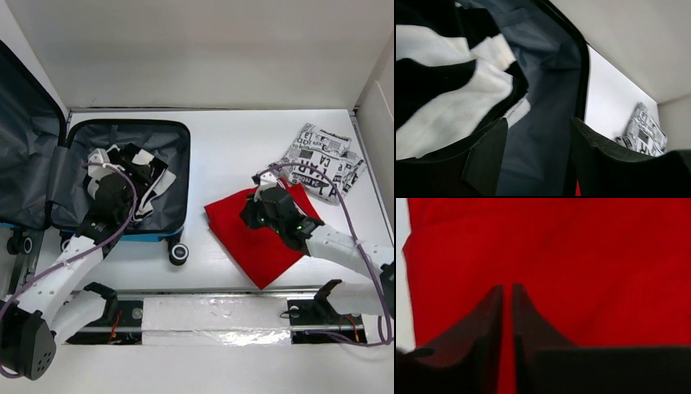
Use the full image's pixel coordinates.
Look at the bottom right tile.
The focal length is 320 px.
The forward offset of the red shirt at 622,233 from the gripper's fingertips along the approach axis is 0.06 m.
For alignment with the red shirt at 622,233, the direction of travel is right.
